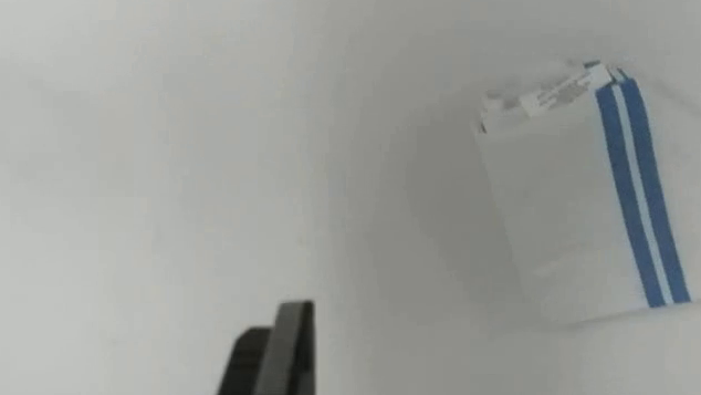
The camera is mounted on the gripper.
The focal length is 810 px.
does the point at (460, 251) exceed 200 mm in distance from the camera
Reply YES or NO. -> YES.
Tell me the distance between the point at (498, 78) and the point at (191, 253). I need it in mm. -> Around 227 mm.
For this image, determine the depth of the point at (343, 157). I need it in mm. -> Around 509 mm.
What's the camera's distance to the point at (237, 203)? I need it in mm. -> Around 525 mm.
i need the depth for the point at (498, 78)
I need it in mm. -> Around 486 mm.
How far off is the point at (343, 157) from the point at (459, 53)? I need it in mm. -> Around 95 mm.
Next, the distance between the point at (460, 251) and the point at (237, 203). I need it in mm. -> Around 147 mm.
